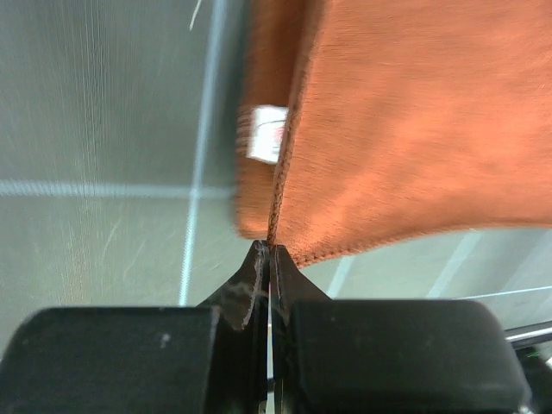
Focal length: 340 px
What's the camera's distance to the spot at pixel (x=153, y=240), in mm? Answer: 171 mm
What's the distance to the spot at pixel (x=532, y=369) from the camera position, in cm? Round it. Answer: 41 cm
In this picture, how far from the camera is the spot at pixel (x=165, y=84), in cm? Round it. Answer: 13 cm
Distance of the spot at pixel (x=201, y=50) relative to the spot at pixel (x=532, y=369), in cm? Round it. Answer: 51 cm
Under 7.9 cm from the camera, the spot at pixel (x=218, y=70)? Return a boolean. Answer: false
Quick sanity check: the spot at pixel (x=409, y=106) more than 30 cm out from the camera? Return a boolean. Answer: false
